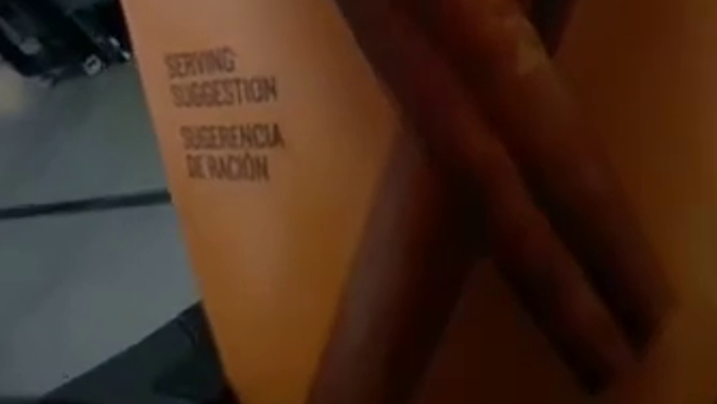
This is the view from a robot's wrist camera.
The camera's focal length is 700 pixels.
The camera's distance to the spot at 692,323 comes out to 0.2 ft.
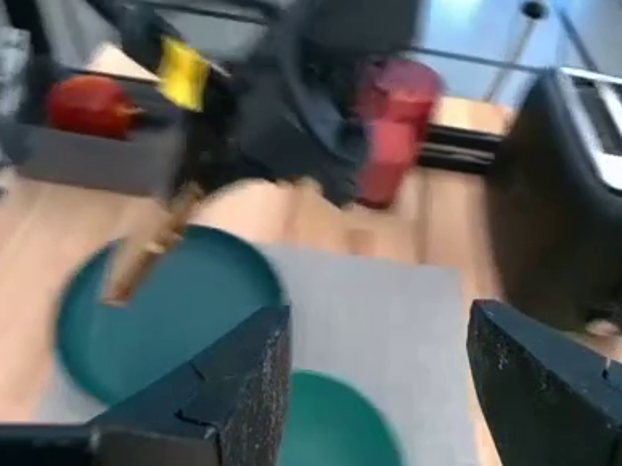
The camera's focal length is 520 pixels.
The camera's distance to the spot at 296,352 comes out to 1.6 ft.
